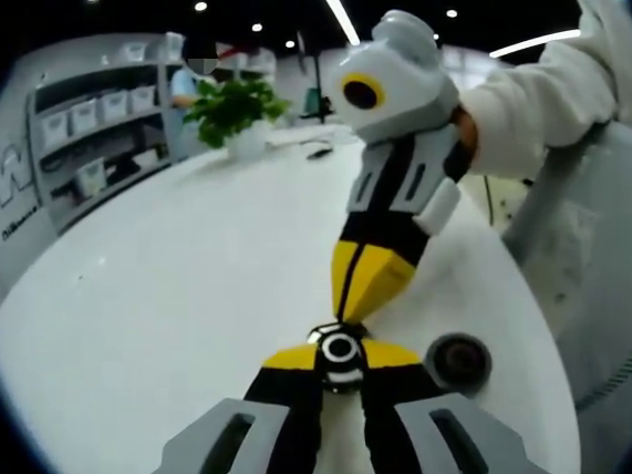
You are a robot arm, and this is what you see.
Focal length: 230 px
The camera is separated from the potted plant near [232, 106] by 61.3 cm.
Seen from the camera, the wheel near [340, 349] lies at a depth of 12.3 cm.
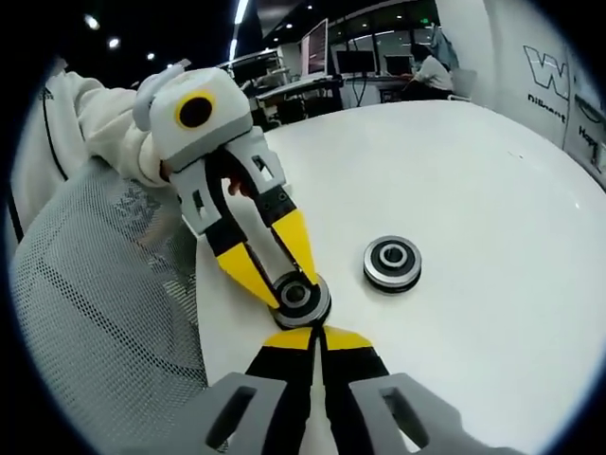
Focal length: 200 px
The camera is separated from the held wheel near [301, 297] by 12.2 cm.
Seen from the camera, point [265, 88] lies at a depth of 70.3 cm.
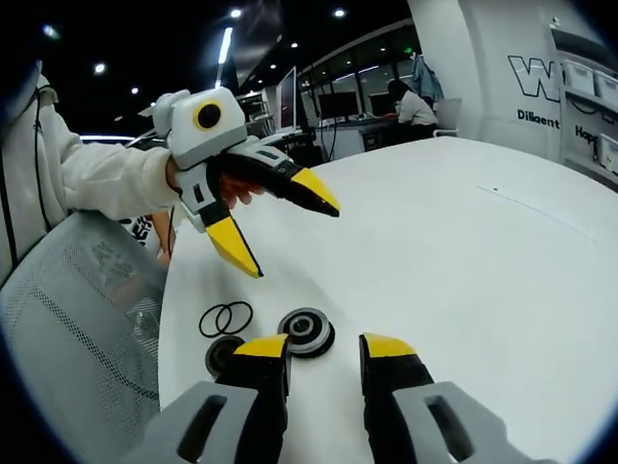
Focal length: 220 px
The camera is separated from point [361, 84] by 345.1 cm.
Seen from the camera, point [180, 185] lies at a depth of 16.6 cm.
